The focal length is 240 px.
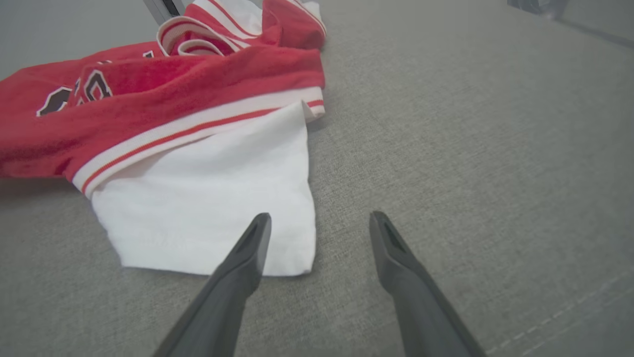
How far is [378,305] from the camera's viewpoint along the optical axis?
103 millimetres

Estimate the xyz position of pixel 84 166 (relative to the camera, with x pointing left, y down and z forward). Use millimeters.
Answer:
(134, -18, 138)

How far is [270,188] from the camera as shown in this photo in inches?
5.37

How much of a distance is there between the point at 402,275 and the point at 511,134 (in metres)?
0.114

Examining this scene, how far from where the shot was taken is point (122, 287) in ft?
0.409

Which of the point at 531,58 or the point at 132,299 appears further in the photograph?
the point at 531,58

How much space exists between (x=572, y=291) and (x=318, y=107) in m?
0.148

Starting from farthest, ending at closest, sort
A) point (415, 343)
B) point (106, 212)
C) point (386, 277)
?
point (106, 212), point (386, 277), point (415, 343)

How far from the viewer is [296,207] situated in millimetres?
129

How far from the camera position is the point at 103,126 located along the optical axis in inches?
5.48

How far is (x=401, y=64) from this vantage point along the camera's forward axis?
0.603ft

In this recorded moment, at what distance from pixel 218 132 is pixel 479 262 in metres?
0.149

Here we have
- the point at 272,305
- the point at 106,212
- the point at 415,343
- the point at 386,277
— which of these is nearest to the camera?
the point at 415,343

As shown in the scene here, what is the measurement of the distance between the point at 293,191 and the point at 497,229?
10.0cm

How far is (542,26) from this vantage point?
18.5 cm

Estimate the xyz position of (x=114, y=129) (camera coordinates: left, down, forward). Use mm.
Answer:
(118, -40, 140)

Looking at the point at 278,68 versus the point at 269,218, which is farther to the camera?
the point at 278,68

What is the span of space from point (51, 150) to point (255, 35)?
0.169 m

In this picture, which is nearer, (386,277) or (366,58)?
(386,277)

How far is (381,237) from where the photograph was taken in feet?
0.300

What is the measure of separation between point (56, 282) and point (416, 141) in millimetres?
221

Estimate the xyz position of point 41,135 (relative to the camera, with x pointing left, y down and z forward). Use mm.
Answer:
(163, -37, 138)

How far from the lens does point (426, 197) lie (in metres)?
0.123
